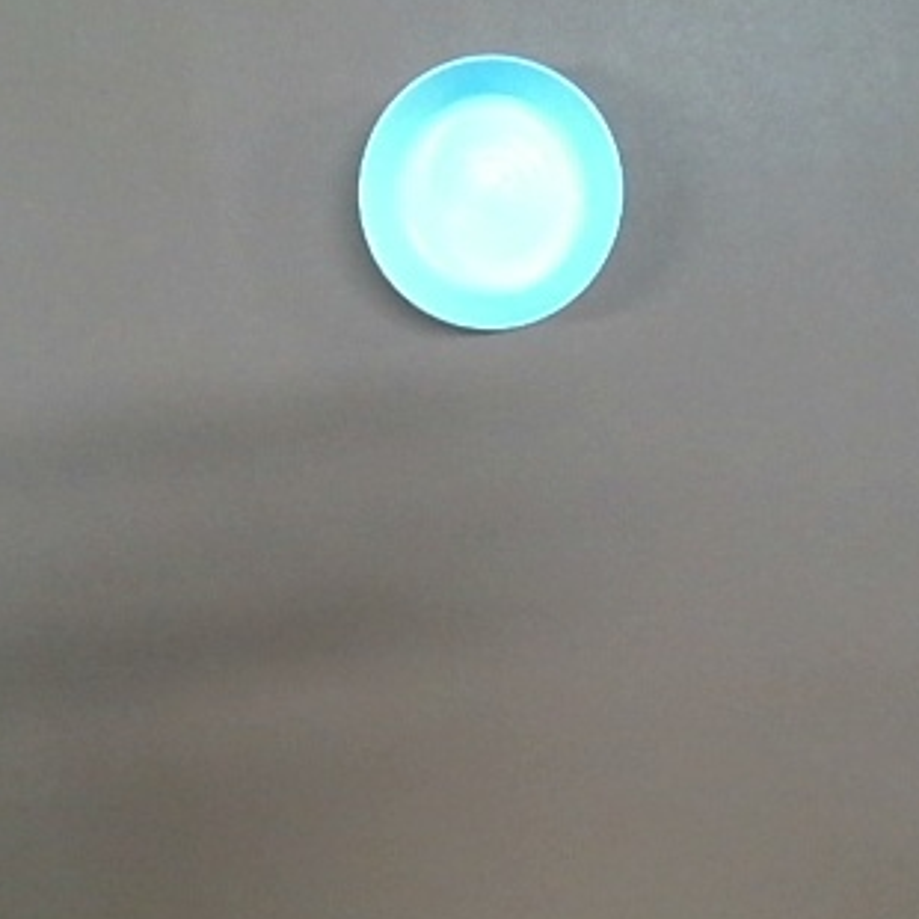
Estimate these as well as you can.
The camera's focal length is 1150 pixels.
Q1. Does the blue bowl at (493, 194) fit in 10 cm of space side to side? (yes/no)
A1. No.

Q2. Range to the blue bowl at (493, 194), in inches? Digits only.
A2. 21.7

